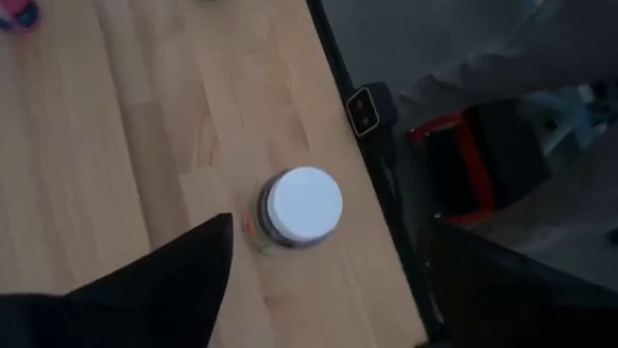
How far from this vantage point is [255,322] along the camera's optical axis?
316 millimetres

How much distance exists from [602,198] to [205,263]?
2.922 feet

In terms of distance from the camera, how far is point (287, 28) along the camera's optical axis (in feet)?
1.345

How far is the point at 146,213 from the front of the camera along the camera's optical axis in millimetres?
310

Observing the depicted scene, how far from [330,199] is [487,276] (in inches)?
6.71

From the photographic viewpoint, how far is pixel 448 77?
3.145 ft

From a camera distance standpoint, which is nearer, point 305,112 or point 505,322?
point 505,322

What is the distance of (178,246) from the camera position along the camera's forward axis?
78 mm

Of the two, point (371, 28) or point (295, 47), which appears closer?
point (295, 47)

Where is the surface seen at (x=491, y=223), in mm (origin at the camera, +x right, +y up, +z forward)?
(554, -150, 1055)

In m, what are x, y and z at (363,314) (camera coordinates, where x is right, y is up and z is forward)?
(0.055, -0.143, 0.350)

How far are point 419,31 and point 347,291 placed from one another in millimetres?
1575

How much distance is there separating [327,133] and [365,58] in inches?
47.03

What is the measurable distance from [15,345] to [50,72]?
0.320 m

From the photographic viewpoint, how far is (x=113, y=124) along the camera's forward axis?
27.9 cm

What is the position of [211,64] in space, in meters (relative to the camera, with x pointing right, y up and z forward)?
(-0.105, 0.119, 0.368)

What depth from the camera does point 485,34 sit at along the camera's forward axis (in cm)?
175.9

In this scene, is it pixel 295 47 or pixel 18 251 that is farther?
pixel 295 47

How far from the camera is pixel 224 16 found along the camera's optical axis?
1.274 feet

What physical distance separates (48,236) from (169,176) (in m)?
0.107

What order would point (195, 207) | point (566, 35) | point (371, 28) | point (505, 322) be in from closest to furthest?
point (505, 322) → point (195, 207) → point (566, 35) → point (371, 28)

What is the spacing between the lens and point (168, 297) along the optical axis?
0.062 metres

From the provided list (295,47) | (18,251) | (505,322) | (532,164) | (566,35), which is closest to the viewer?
(505,322)
